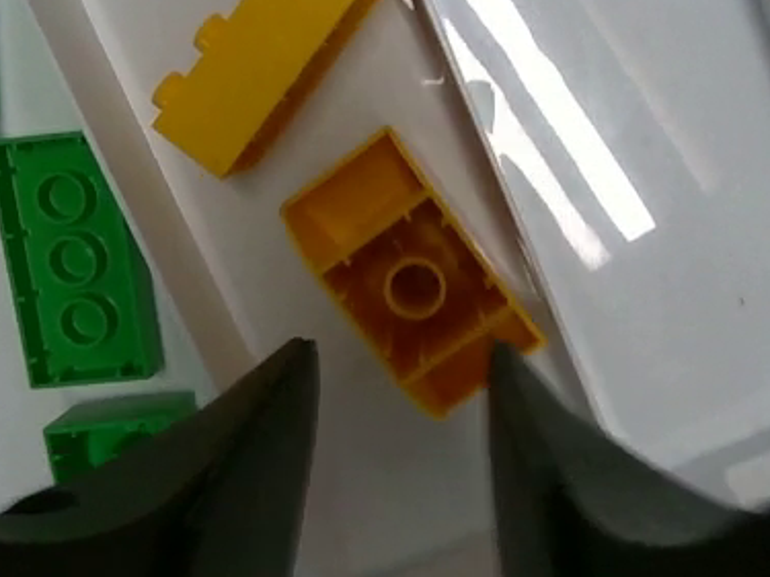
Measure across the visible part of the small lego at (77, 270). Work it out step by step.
Actual size ~ 6.3 cm
Edge pixels: (53, 136), (98, 380)
Size in the image = sqrt((98 - 53)**2 + (380 - 136)**2) = 248 px
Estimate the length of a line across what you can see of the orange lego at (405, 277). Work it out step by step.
Actual size ~ 3.0 cm
Edge pixels: (352, 317), (464, 235)
Size in the image = sqrt((464 - 352)**2 + (317 - 235)**2) = 139 px
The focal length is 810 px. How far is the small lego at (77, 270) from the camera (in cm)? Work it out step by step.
Depth = focal length * actual size / size in the image = 810 * 6.3 / 248 = 20.6 cm
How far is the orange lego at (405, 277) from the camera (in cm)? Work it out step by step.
Depth = focal length * actual size / size in the image = 810 * 3.0 / 139 = 17.5 cm
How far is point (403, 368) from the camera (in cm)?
17.4
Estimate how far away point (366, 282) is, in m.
0.172
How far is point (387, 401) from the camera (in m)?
0.218
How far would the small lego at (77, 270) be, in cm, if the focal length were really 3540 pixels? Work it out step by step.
Depth = focal length * actual size / size in the image = 3540 * 6.3 / 248 = 89.9 cm
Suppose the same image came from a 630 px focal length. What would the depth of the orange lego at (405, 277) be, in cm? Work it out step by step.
Depth = focal length * actual size / size in the image = 630 * 3.0 / 139 = 13.6 cm
